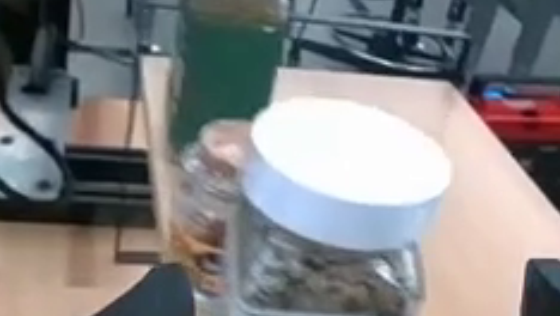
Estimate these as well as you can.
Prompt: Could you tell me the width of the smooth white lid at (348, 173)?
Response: I'd estimate 42 mm.

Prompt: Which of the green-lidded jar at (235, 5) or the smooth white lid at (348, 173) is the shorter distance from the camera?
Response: The smooth white lid is closer to the camera.

